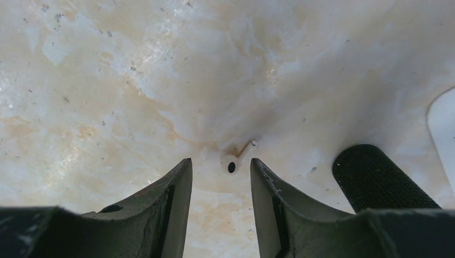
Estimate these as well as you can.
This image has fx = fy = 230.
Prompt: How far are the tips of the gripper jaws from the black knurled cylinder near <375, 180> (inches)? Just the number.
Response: 3.8

